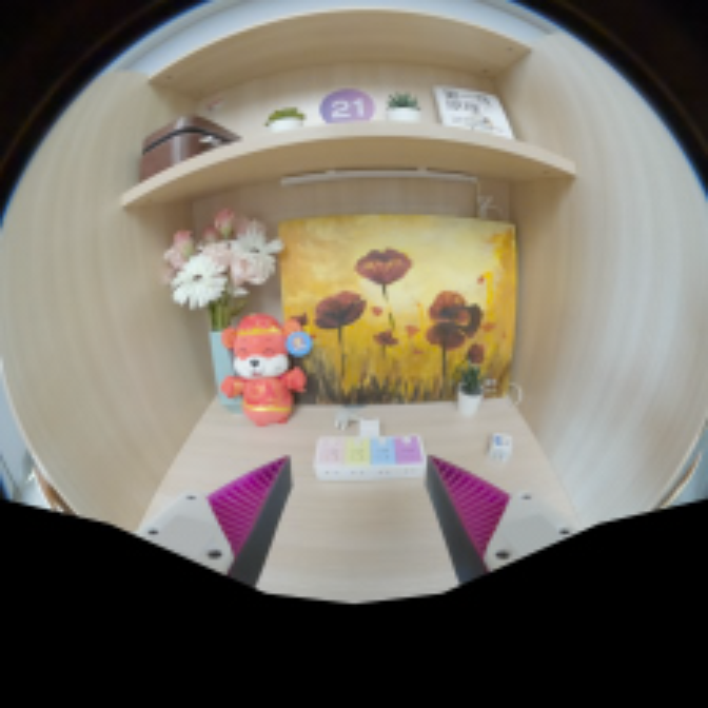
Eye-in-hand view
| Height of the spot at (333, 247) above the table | 33.6 centimetres |
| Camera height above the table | 38.5 centimetres |
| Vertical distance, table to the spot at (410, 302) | 22.2 centimetres |
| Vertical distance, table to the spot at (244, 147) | 50.9 centimetres |
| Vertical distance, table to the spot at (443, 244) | 33.8 centimetres |
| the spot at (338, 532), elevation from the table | 0.0 centimetres |
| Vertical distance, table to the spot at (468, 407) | 2.3 centimetres |
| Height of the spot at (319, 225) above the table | 38.4 centimetres |
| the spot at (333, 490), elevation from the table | 0.0 centimetres |
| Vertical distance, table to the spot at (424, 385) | 4.7 centimetres |
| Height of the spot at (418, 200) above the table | 43.0 centimetres |
